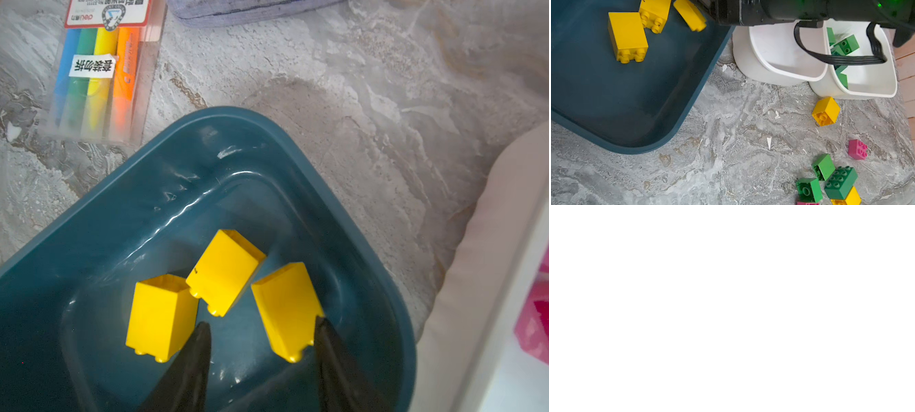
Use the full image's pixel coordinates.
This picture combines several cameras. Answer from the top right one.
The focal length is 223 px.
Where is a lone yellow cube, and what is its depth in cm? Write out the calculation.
Pixel: (825, 111)
Endpoints: (819, 100), (833, 123)
Apparent size = sqrt((833 - 819)**2 + (123 - 100)**2) = 27 px
True size ~ 4.9 cm
Distance from the camera = focal length * true size / apparent size = 223 * 4.9 / 27 = 40.5 cm
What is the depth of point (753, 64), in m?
0.317
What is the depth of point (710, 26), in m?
0.327
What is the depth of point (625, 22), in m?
0.244
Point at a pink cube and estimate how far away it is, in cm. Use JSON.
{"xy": [857, 149], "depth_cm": 46.3}
